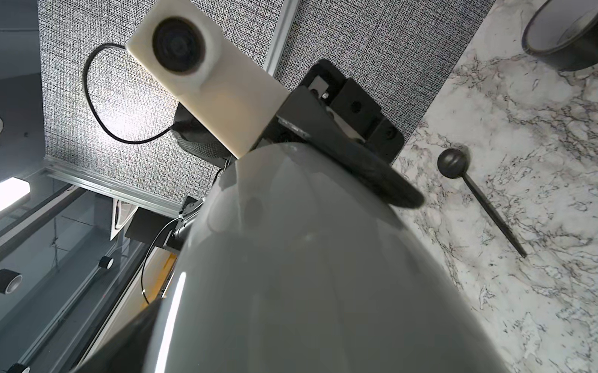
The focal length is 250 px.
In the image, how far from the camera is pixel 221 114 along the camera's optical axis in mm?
129

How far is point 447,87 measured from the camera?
56.6cm

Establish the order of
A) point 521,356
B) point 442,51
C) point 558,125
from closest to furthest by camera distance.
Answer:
point 521,356, point 558,125, point 442,51

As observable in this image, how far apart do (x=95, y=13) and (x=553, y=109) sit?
894mm

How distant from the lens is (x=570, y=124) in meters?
0.331

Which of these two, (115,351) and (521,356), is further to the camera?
(521,356)

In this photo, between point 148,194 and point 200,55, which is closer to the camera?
point 200,55

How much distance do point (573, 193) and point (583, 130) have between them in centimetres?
7.4

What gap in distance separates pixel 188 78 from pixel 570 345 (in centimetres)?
41.5

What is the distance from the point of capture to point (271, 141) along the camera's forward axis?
0.422 ft

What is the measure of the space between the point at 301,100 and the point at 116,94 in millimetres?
738

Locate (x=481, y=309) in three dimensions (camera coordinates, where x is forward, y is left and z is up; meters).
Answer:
(0.370, -0.247, -0.155)

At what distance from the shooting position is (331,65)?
0.480 ft

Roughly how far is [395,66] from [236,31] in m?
0.402

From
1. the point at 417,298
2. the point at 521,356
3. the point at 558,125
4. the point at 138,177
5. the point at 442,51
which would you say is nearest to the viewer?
the point at 417,298

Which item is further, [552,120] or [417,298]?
[552,120]

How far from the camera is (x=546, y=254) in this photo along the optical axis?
0.320m

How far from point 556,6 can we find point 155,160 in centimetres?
88.3

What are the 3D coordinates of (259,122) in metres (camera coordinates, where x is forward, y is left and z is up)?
(0.136, 0.022, 0.033)

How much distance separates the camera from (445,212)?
1.552ft

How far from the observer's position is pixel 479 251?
0.396 metres

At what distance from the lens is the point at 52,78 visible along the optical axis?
1.984 feet

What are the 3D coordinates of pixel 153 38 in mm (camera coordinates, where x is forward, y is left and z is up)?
(98, 61, 58)
